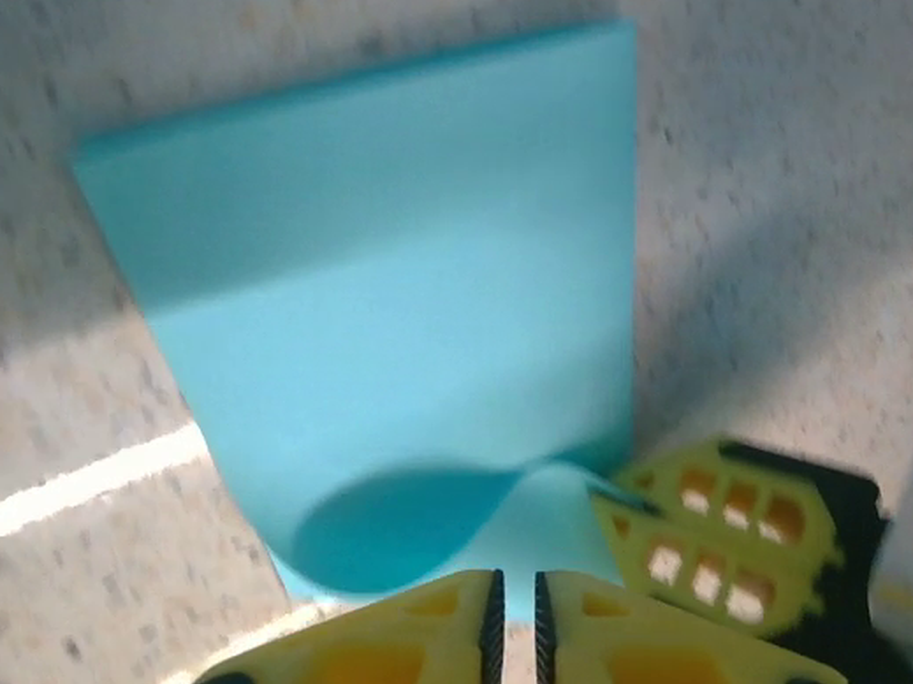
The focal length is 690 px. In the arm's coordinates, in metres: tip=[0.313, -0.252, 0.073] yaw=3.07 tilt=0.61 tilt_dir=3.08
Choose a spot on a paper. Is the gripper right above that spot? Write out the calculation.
Paper: pixel (405, 285)
Spot straight below the gripper: (346, 407)
Error right in the picture: about 0.014 m
Error up in the picture: about 0.024 m
Picture right, in the arm's axes = (cos(yaw), sin(yaw)) = (cos(3.07), sin(3.07)) = (-0.997, 0.072)
Picture up, in the arm's axes = (-sin(yaw), cos(yaw)) = (-0.072, -0.997)
Move = error right * picture right + error up * picture up = 0.014 * (-0.997, 0.072) + 0.024 * (-0.072, -0.997) = (-0.016, -0.023) m
New position = tip + move = (0.313, -0.252) + (-0.016, -0.023) = (0.297, -0.275) m
Distance to move = sqrt((-0.016)^2 + (-0.023)^2) = 0.028 m
Lined up (within 0.02 m)? 0.028 >= 0.02, so no
